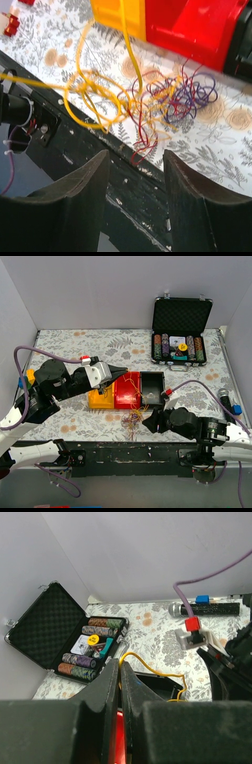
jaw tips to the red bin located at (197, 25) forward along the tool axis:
23 cm
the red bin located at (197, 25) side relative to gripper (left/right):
right
